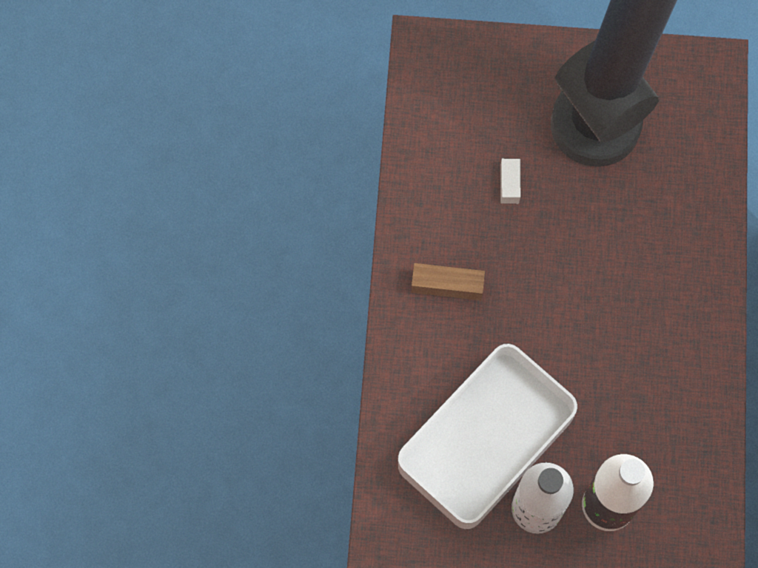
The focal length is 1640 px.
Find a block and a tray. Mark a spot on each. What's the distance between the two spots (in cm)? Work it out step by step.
Block: pixel (448, 282), depth ≈ 222.3 cm
Tray: pixel (486, 435), depth ≈ 218.5 cm
Difference across the image ≈ 21.1 cm
Depth difference = 222.3 - 218.5 = 3.8 cm
Total distance = √(difference across the image² + depth difference²) = √(21.1² + 3.8²) = 21.4 cm
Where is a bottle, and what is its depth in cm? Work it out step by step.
Pixel: (542, 498)
Edges: (518, 486), (565, 509)
Span in the image = √((565 - 518)² + (509 - 486)²) = 52 px
Real span ≈ 6.4 cm
Distance from the camera = focal length · real span / span in the image = 1640 · 6.4 / 52 = 201.8 cm
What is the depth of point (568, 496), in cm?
202.2
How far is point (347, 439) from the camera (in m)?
2.992
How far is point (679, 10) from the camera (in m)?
3.270
